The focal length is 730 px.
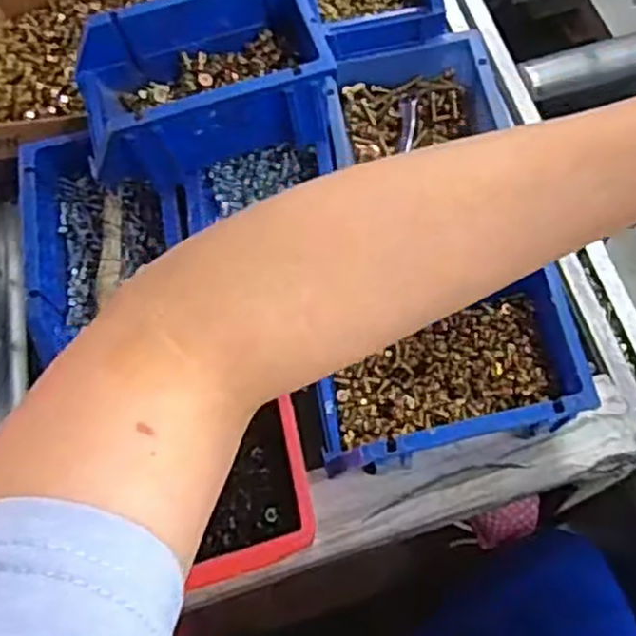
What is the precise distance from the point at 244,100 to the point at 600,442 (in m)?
0.307

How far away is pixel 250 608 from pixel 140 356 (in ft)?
2.209

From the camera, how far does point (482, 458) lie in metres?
0.469

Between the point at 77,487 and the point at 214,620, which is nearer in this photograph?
the point at 77,487

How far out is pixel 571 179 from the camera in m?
0.222

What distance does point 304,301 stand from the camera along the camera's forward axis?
23.2cm

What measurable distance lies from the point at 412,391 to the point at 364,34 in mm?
249

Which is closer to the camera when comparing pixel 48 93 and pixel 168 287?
pixel 168 287

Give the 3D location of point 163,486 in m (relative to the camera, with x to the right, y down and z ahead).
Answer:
(-0.040, 0.044, 0.214)

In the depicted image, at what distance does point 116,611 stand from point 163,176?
0.323m

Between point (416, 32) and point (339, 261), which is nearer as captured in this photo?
point (339, 261)

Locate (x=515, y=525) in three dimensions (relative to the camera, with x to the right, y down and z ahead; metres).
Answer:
(0.163, 0.165, 0.606)

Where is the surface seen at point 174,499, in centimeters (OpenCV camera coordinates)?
(-3.8, 4.8, 21.6)

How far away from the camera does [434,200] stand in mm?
227

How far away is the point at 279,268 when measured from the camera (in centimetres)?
23.7

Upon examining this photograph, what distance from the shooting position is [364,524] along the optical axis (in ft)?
1.519

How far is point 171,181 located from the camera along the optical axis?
47.4 centimetres

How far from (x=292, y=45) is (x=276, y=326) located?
0.314 metres

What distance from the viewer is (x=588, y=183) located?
0.222 metres

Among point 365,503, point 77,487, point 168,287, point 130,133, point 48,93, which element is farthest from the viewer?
point 48,93

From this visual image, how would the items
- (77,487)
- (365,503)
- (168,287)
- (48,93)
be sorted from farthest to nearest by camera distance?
(48,93)
(365,503)
(168,287)
(77,487)

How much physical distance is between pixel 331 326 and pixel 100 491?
80mm

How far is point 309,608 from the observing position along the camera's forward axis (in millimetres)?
839
